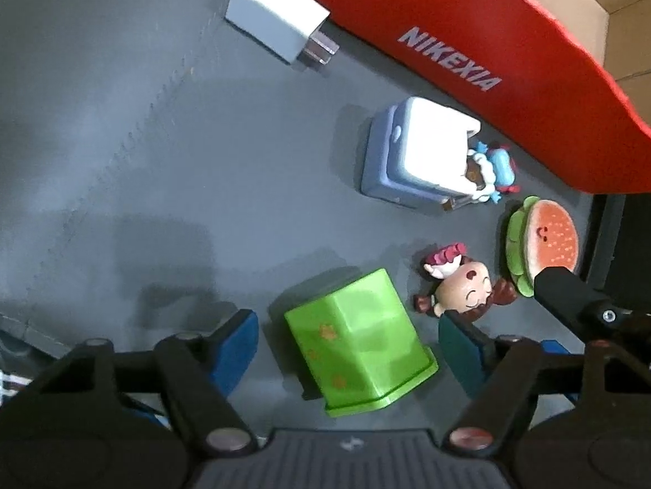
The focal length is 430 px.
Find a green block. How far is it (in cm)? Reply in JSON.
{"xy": [356, 335], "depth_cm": 17.0}
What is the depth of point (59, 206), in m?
0.173
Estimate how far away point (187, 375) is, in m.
0.082
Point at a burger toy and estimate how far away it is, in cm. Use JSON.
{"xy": [542, 235], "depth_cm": 24.3}
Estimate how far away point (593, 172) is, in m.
0.251
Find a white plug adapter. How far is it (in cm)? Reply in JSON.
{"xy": [266, 6], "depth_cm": 19.0}
